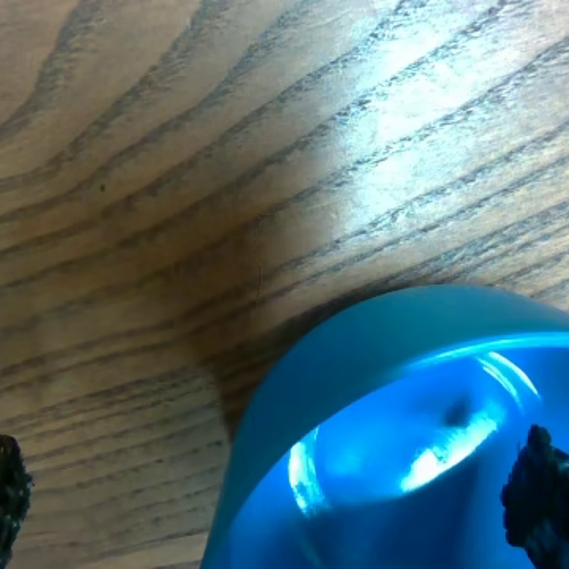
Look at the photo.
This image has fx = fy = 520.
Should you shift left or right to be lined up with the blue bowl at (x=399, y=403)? Right.
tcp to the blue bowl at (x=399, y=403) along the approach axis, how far 16 mm.
